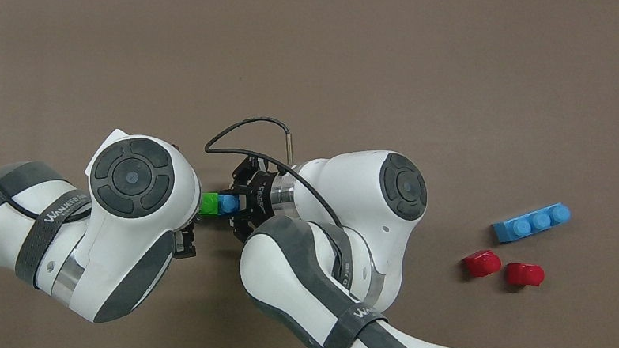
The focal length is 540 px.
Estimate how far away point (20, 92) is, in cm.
87.7
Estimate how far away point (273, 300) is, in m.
0.509
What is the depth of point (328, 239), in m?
0.529
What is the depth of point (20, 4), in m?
0.890
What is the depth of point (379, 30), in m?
0.890
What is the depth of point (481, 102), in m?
0.876
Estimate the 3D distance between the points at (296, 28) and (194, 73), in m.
0.183
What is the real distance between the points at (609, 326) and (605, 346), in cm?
3.1
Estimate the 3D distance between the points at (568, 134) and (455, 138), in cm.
18.1
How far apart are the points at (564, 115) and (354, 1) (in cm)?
38.7
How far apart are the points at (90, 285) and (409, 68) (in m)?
0.648
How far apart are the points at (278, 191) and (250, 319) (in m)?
0.272
